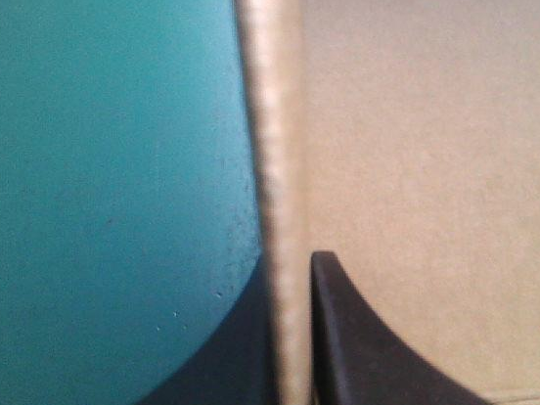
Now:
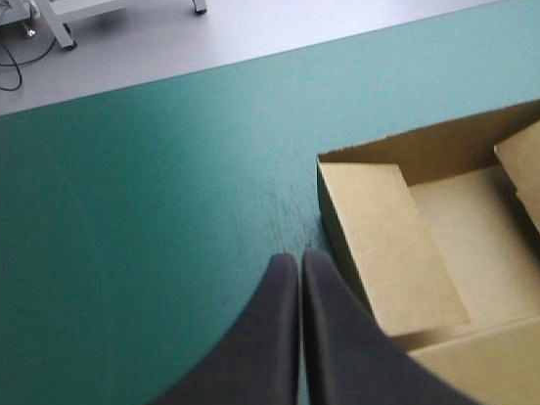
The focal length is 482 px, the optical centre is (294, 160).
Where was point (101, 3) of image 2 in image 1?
out of view
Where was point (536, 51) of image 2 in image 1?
out of view
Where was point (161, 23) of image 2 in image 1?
out of view
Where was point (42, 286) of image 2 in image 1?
out of view
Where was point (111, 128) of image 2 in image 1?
out of view
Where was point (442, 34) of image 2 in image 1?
out of view
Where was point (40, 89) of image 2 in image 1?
out of view
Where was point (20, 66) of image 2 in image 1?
out of view
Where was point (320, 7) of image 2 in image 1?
out of view
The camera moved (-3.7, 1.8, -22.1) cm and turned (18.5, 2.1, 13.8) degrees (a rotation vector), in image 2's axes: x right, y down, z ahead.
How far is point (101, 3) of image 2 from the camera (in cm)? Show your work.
Same point in image 1: out of view, so can't triangulate
Depth ≈ 197.2 cm
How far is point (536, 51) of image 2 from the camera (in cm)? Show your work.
Same point in image 1: out of view, so can't triangulate
Depth ≈ 71.9 cm
